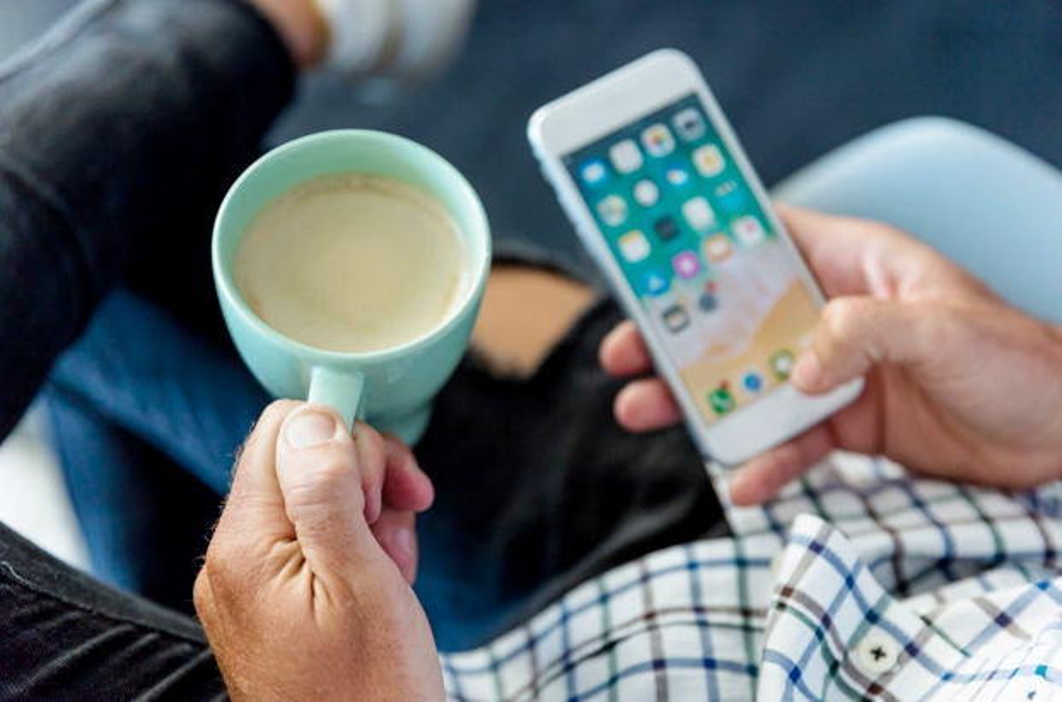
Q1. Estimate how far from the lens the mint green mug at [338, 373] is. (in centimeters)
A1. Estimated at 47.0 cm.

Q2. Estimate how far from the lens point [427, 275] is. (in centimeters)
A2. Estimated at 50.5 cm.

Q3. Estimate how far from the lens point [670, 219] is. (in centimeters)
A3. Estimated at 61.7 cm.

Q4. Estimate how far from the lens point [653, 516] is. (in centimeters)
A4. Estimated at 62.4 cm.

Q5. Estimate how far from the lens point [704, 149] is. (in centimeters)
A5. Estimated at 62.0 cm.

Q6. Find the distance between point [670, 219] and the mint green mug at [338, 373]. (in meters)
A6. Looks like 0.198 m.

